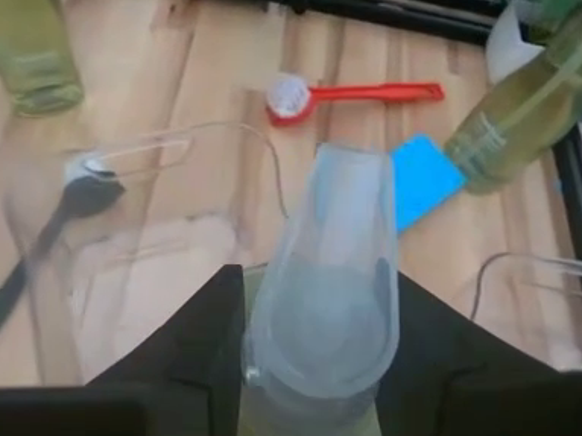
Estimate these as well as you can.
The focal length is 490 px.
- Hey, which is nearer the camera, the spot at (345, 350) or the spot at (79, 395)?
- Closer: the spot at (79, 395)
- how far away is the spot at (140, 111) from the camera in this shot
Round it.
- I'd estimate 45 cm.
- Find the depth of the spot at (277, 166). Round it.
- Its depth is about 45 cm.
